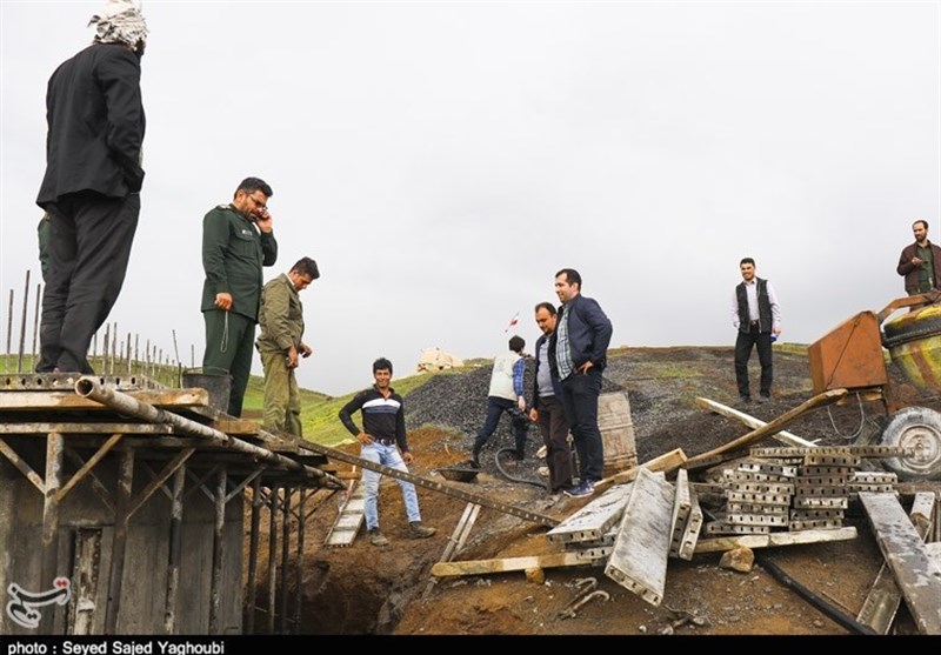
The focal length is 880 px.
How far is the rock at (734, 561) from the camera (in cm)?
735.2
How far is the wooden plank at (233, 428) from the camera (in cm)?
660.2
